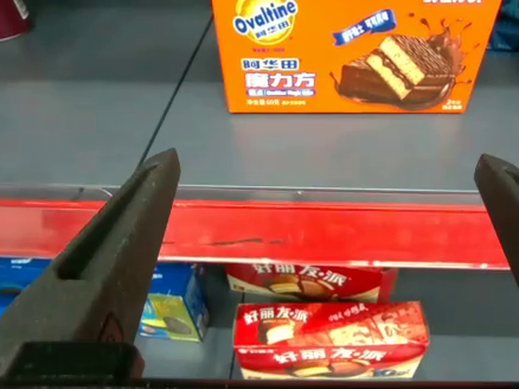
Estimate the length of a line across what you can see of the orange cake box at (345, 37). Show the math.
Physical size: about 18.2 cm
Opposite edges: (218, 37), (487, 37)
Size in the image = 487 - 218 = 269 px
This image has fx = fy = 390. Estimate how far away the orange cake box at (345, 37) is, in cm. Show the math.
Distance from the camera = focal length * physical size / size in the image = 390 * 18.2 / 269 = 26.4 cm
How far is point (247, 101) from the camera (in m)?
0.298
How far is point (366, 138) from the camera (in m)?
0.279
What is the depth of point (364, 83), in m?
0.285
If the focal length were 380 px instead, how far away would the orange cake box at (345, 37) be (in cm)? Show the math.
Distance from the camera = focal length * physical size / size in the image = 380 * 18.2 / 269 = 25.7 cm
